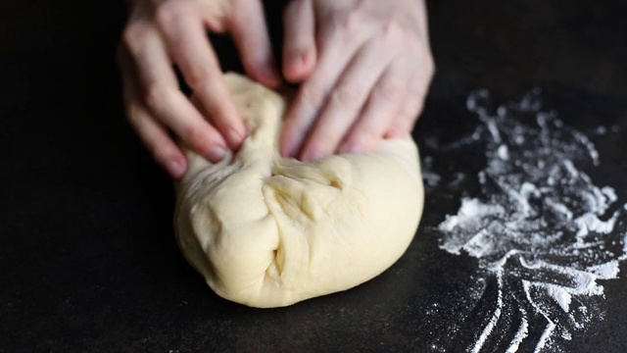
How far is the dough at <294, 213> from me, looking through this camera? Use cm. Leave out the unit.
70.1
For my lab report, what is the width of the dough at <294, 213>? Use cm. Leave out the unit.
16.5
